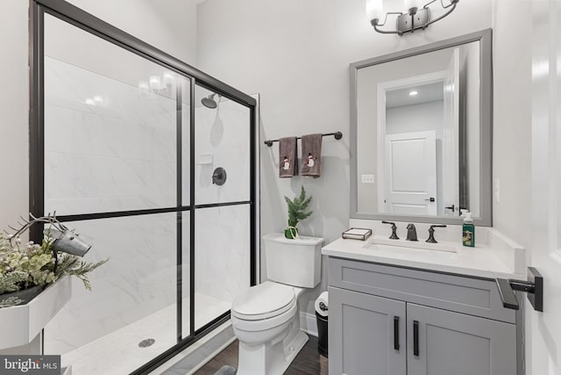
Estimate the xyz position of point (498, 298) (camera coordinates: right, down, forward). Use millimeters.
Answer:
(894, 453, 1071)

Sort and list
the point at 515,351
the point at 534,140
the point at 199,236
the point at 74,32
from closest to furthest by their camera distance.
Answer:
the point at 534,140
the point at 515,351
the point at 74,32
the point at 199,236

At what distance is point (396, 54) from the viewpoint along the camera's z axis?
5.72 ft

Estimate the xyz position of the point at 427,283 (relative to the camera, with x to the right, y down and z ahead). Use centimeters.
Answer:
(68, 44, 120)

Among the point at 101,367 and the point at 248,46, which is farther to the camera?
the point at 248,46

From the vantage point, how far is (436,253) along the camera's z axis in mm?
1446

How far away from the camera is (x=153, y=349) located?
171 cm

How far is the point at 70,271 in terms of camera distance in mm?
950

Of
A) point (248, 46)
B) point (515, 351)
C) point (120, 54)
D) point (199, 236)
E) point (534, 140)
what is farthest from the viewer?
point (248, 46)

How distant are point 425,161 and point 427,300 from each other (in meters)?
0.88

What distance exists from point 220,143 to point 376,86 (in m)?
1.32

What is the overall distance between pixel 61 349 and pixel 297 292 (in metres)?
1.54

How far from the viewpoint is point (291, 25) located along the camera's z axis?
216cm

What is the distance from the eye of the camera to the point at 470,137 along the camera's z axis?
1546mm

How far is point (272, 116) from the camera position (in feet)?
7.38

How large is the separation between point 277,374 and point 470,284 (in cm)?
119

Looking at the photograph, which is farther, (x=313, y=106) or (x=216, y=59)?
(x=216, y=59)

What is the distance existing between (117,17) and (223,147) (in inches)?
48.7

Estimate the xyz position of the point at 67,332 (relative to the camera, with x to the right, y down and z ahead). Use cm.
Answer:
(-137, 93, 168)

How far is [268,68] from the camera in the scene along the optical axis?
2.28 metres

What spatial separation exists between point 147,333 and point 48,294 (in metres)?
1.30

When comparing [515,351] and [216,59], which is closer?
[515,351]

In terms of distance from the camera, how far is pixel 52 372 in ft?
2.93
